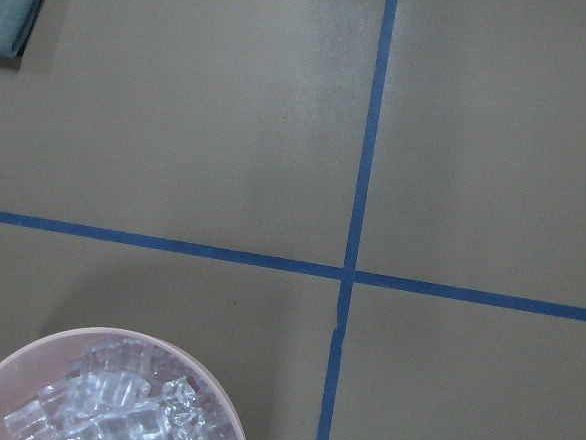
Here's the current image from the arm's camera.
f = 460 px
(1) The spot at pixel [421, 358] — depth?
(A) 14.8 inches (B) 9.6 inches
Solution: A
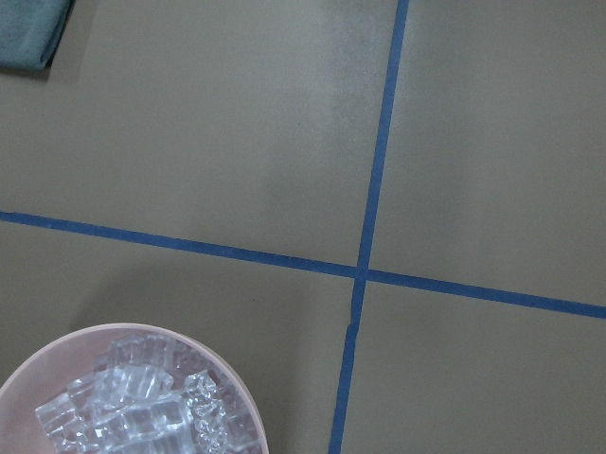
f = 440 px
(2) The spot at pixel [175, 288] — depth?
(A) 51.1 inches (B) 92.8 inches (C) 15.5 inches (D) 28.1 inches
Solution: C
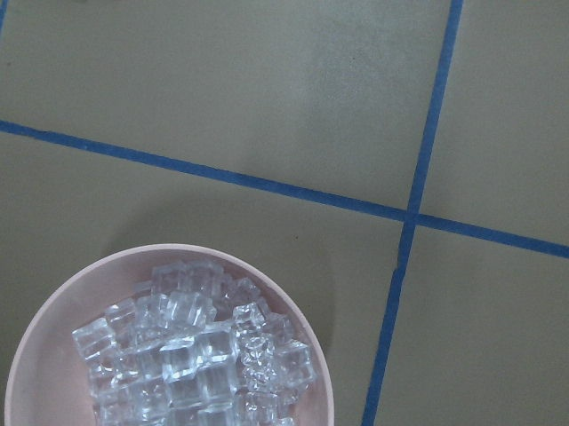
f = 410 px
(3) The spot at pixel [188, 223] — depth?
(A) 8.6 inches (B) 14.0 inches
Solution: B
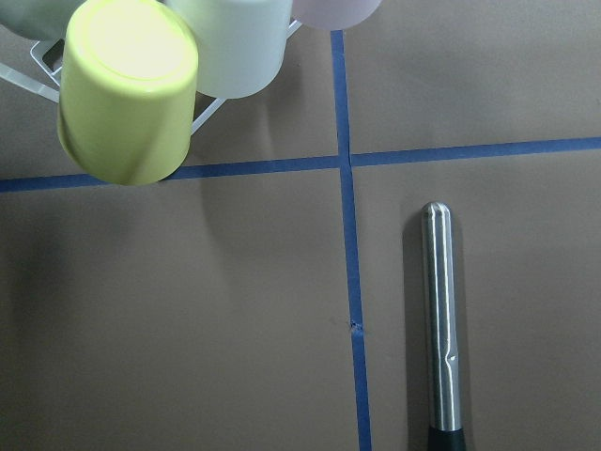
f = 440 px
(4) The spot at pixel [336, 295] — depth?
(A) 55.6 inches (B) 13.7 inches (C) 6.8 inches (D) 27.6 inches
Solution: B
